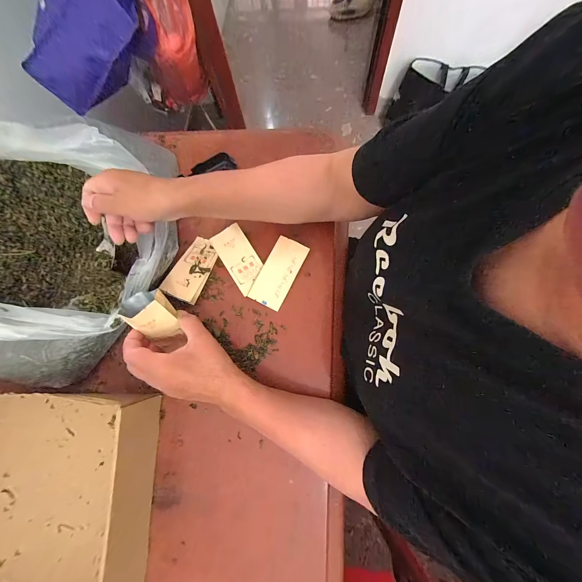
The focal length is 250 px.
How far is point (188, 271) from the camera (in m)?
0.380
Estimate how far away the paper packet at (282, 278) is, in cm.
38.6
